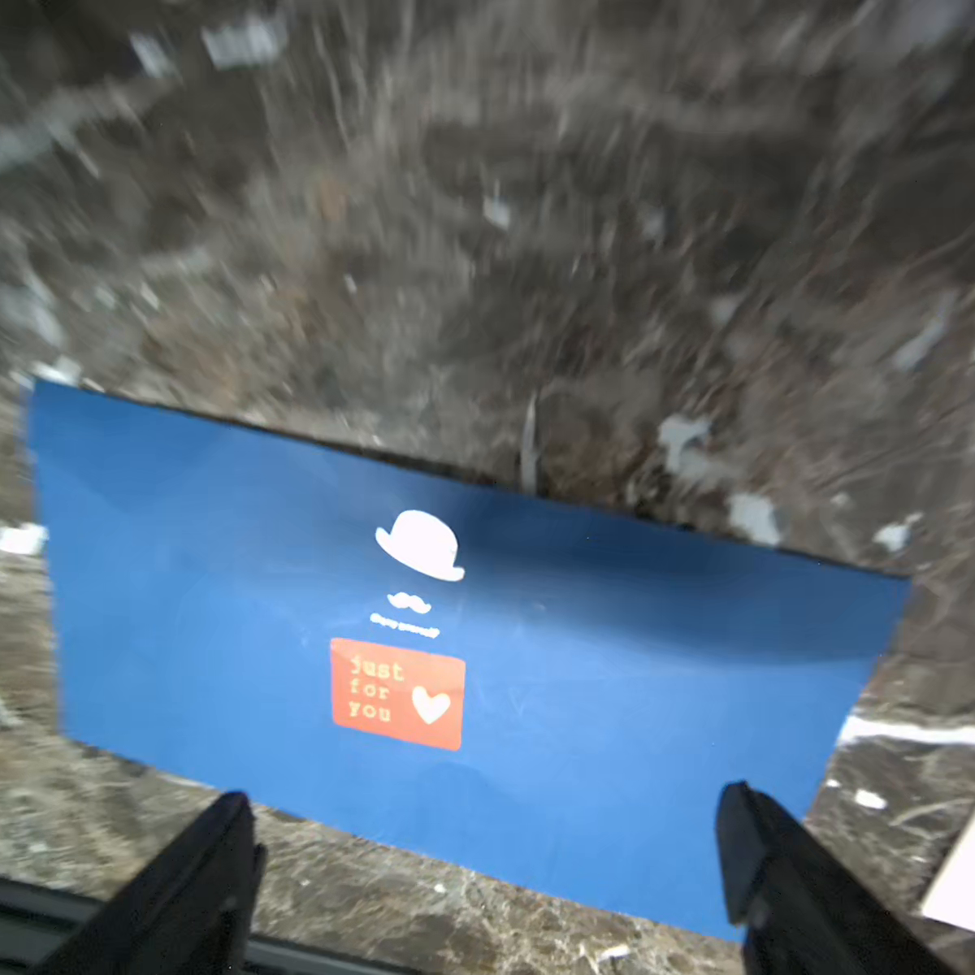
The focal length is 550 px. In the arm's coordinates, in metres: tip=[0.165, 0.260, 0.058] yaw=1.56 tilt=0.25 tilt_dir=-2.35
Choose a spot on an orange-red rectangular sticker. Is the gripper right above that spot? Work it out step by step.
Orange-red rectangular sticker: pixel (399, 693)
Spot straight below the gripper: (523, 654)
Offset right in the image: about -0.034 m
Offset up in the image: about -0.015 m
Image right, in the arm's axes = (cos(yaw), sin(yaw)) = (cos(1.56), sin(1.56)) = (0.011, 1.000)
Image up, in the arm's axes = (-sin(yaw), cos(yaw)) = (-1.000, 0.011)
Move = offset right * image right + offset up * image up = -0.034 * (0.011, 1.000) + (-0.015) * (-1.000, 0.011) = (0.015, -0.034) m
Target = tip + move = (0.165, 0.260) + (0.015, -0.034) = (0.180, 0.226) m
Length of the move = sqrt(0.015^2 + (-0.034)^2) = 0.037 m
Lined up (within 0.02 m)? 0.037 >= 0.02, so no
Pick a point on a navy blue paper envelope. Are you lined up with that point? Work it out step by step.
Navy blue paper envelope: pixel (643, 717)
Spot straight below the gripper: (523, 654)
Offset right in the image: about 0.031 m
Offset up in the image: about -0.015 m
Image right, in the arm's axes = (cos(yaw), sin(yaw)) = (cos(1.56), sin(1.56)) = (0.011, 1.000)
Image up, in the arm's axes = (-sin(yaw), cos(yaw)) = (-1.000, 0.011)
Move = offset right * image right + offset up * image up = 0.031 * (0.011, 1.000) + (-0.015) * (-1.000, 0.011) = (0.015, 0.031) m
Target = tip + move = (0.165, 0.260) + (0.015, 0.031) = (0.180, 0.291) m
Length of the move = sqrt(0.015^2 + 0.031^2) = 0.034 m
Lined up (within 0.02 m)? 0.034 >= 0.02, so no
